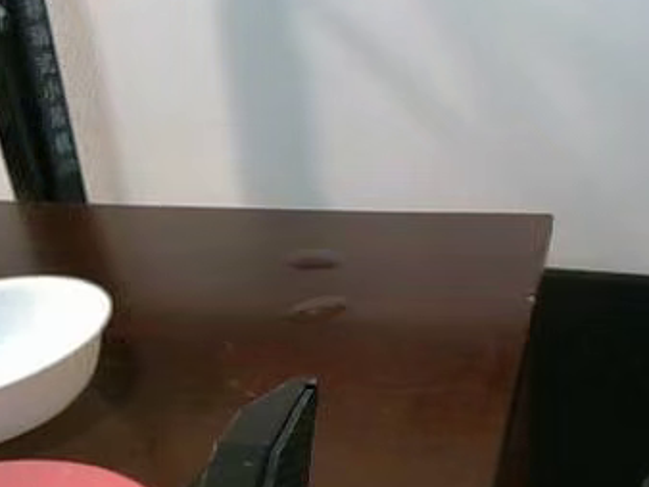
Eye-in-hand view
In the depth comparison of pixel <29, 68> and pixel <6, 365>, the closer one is pixel <6, 365>.
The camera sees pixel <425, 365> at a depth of 448 mm.
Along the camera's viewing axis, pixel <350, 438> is 387 mm out.
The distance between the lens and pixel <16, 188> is 989 mm.
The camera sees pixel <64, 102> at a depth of 998 mm.
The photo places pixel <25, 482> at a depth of 356 mm.
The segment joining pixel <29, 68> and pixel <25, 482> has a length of 688 mm.
